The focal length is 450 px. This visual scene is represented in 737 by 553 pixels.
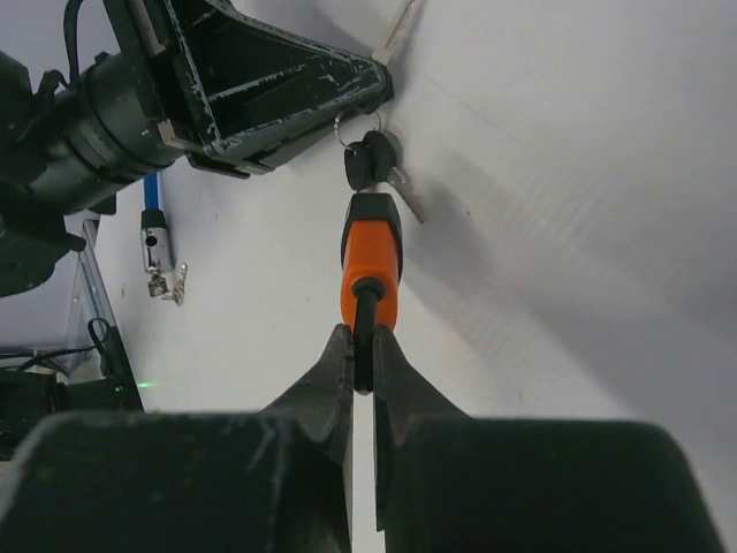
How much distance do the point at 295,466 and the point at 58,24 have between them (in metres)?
0.667

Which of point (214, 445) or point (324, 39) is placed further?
point (324, 39)

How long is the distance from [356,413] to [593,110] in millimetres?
136

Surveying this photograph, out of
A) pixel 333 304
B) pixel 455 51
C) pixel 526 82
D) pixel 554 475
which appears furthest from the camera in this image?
pixel 333 304

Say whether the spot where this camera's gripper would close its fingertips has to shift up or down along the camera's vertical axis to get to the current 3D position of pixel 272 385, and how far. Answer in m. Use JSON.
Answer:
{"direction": "down", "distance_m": 0.054}

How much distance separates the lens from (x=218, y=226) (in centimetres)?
35.6

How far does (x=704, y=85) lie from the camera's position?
0.428ft

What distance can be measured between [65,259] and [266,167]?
2.105ft

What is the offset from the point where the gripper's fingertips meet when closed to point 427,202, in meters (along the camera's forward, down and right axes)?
(0.055, -0.053, 0.028)

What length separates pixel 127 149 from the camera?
0.225 metres

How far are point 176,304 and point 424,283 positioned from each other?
291mm

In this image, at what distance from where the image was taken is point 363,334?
129 millimetres

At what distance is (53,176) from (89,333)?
0.465 meters

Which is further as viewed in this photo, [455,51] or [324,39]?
[324,39]

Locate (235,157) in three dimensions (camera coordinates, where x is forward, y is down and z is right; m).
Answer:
(0.211, -0.058, -0.064)

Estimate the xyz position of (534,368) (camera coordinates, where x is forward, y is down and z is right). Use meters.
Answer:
(0.170, 0.034, 0.063)

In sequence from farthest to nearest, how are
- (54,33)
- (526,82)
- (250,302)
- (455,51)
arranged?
1. (54,33)
2. (250,302)
3. (455,51)
4. (526,82)

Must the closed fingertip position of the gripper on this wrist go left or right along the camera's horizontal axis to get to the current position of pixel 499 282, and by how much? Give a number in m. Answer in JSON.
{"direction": "right", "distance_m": 0.053}

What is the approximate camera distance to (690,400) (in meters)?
0.135

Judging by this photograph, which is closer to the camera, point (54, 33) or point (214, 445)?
point (214, 445)

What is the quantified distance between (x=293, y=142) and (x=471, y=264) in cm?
10.9

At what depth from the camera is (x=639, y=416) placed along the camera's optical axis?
14.5 cm

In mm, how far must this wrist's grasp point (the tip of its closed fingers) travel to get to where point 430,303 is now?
63

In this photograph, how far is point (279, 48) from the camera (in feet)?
0.671

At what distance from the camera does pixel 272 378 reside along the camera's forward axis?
30.3 cm

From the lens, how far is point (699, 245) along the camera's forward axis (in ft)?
0.433

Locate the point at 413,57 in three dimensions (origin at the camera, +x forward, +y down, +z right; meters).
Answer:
(0.209, -0.104, 0.021)
